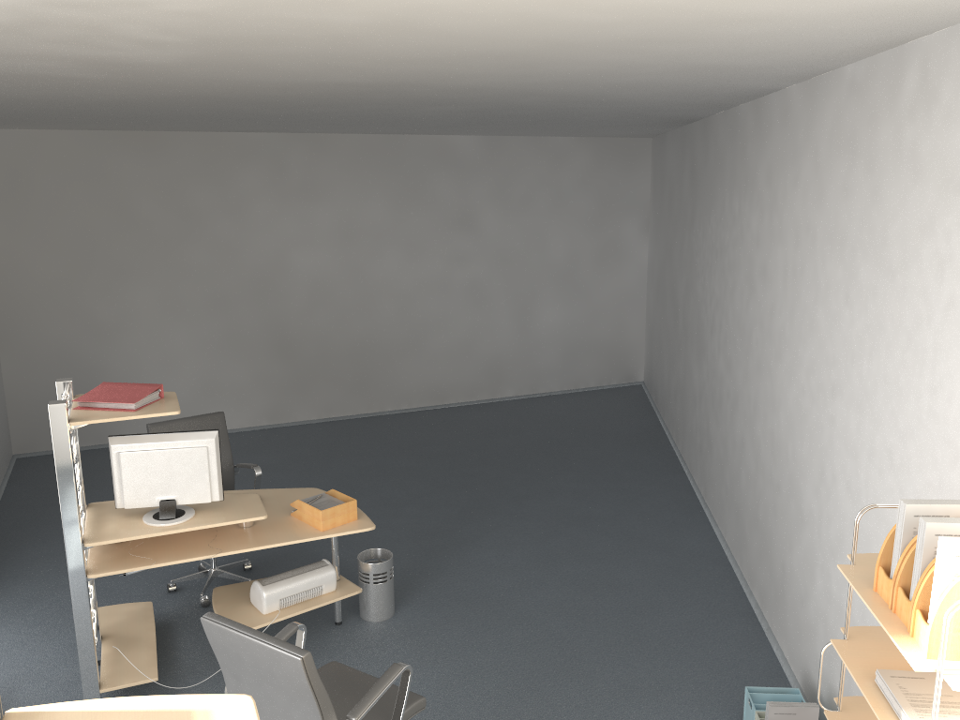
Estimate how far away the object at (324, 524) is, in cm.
451.5
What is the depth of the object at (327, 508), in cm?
450.3
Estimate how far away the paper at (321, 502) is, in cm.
450.7
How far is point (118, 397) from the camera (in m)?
3.987
